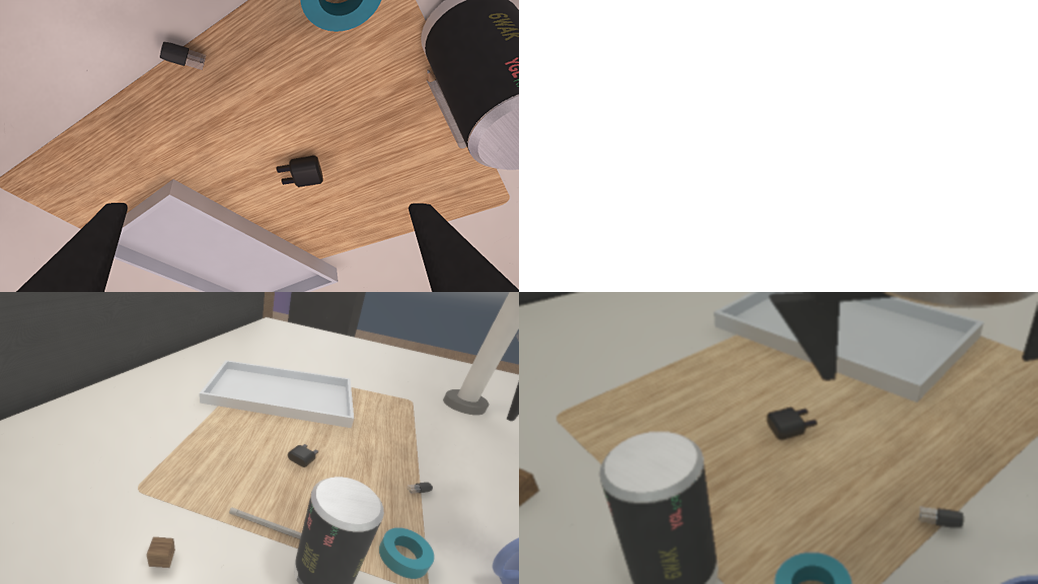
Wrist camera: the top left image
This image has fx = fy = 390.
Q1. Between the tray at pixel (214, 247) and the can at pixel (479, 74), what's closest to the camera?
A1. the can

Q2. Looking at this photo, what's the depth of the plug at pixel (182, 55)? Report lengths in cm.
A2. ~32.1 cm

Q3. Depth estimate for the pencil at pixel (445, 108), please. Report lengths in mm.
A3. ~358 mm

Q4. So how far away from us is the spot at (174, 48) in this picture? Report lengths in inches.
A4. ~12.6 in

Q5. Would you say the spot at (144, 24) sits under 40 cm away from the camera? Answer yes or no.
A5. yes

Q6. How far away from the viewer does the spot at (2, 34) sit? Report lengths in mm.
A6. ~326 mm

